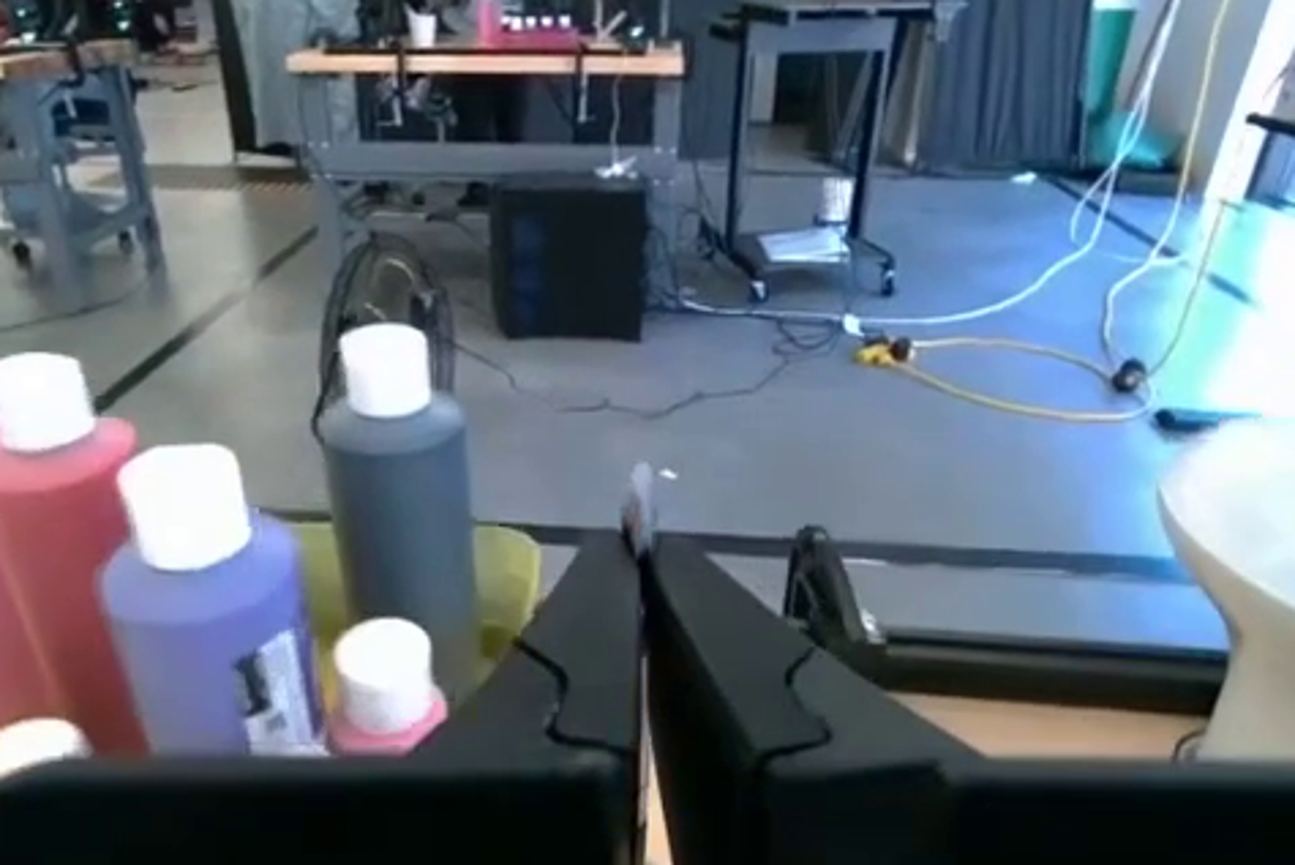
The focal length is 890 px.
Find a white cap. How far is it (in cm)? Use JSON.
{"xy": [178, 481], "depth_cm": 21.7}
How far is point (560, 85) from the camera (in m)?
2.854
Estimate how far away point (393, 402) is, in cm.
28.8
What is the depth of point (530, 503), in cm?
201.6
